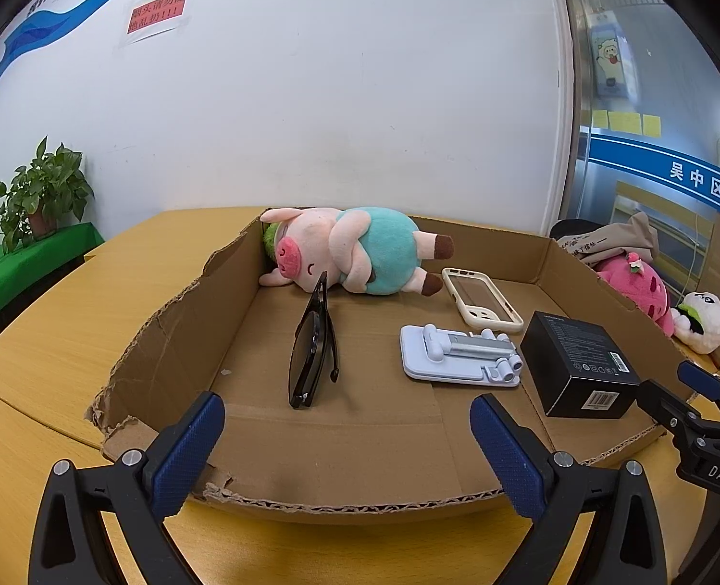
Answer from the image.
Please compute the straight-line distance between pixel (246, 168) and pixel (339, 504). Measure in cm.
About 85.8 centimetres
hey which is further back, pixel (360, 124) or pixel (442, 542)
Pixel (360, 124)
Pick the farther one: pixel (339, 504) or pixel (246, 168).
Pixel (246, 168)
